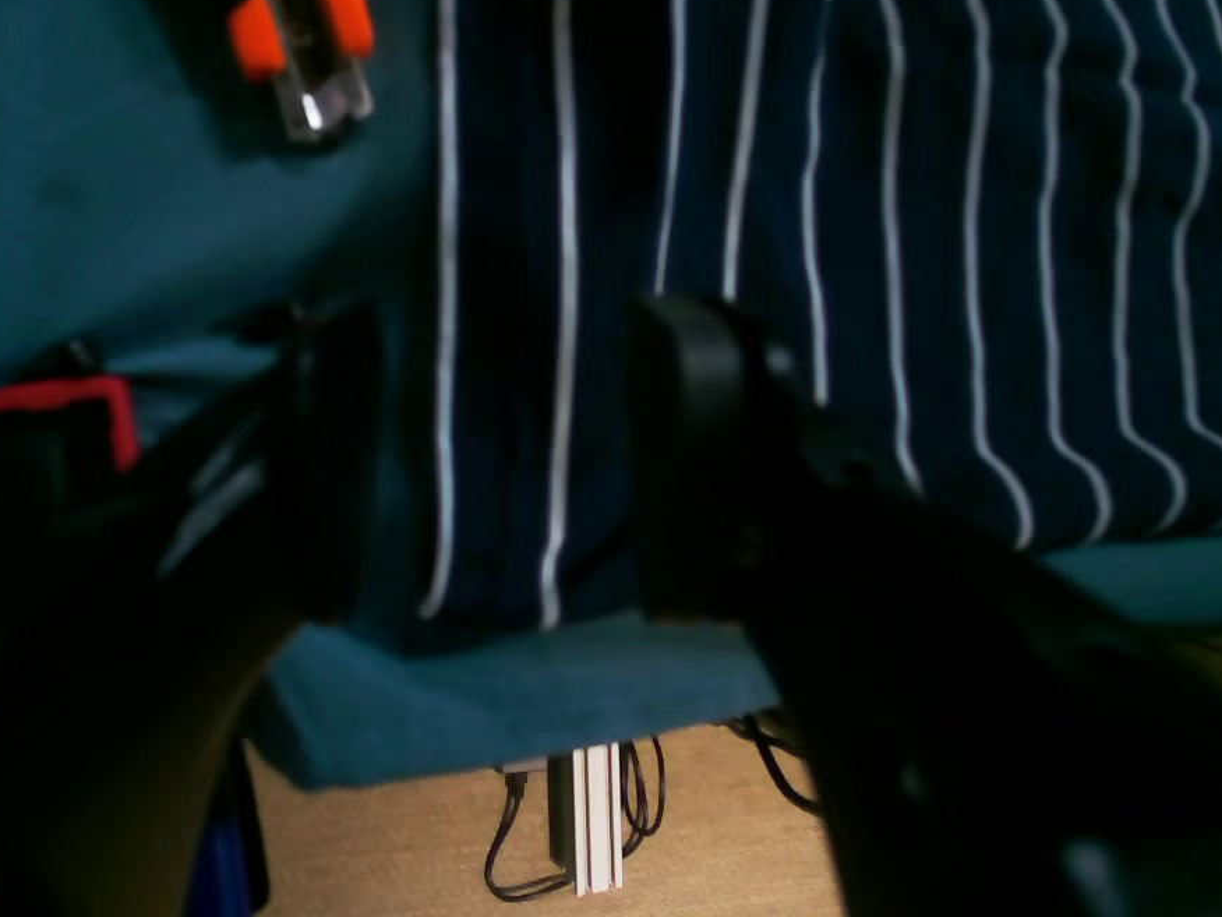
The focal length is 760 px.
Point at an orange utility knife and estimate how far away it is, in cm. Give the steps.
Location: (296, 18)
Opposite edges: (229, 32), (369, 17)
Span in the image = sqrt((369 - 229)**2 + (32 - 17)**2) = 141 px
Actual span ~ 2.9 cm
Distance = focal length * actual span / span in the image = 760 * 2.9 / 141 = 15.6 cm
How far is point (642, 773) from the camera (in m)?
0.990
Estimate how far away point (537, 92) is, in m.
0.183
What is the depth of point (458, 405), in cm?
17.6
